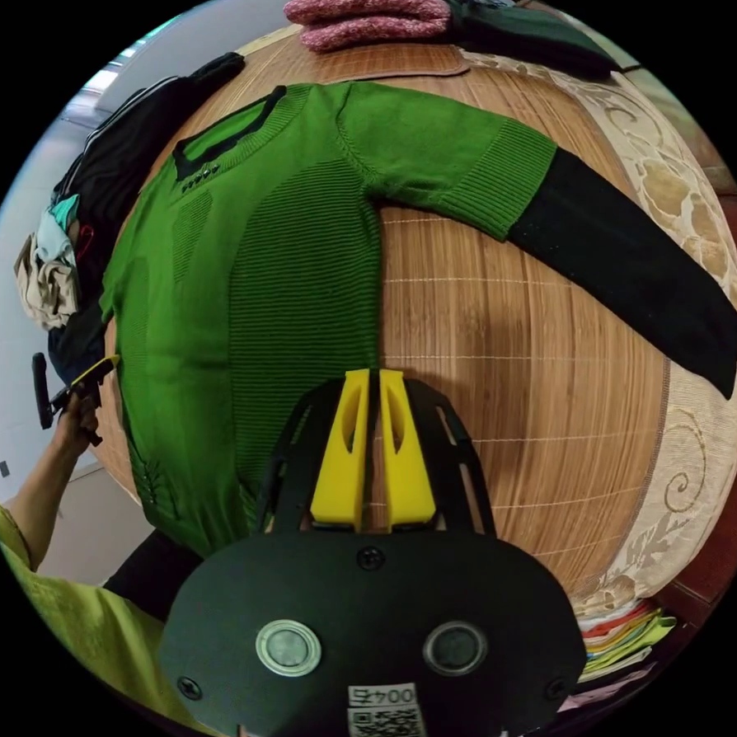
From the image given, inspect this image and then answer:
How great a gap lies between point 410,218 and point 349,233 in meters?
0.061

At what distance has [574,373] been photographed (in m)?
0.165

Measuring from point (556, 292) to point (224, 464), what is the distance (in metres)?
0.423

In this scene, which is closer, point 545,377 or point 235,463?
point 545,377

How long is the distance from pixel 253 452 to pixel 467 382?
24.1cm

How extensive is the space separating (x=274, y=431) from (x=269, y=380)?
0.055 metres

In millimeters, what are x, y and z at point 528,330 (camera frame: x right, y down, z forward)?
(143, -36, 175)

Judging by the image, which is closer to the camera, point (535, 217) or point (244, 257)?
point (535, 217)

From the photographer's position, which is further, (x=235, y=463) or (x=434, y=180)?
(x=235, y=463)

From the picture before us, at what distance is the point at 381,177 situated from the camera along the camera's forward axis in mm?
171

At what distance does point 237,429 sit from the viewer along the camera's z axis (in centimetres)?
24.2

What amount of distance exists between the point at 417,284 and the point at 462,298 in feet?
0.137

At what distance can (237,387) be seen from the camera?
0.238 meters

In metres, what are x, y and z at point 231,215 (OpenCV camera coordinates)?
(-0.174, -0.197, 0.228)

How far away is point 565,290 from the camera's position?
0.163 metres

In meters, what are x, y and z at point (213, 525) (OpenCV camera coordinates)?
(-0.258, 0.252, 0.271)

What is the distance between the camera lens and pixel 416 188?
0.571ft

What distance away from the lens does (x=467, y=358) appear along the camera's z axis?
190mm

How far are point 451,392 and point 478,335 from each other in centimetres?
5.6

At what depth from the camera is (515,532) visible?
0.180m

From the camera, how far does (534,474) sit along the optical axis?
0.176 metres
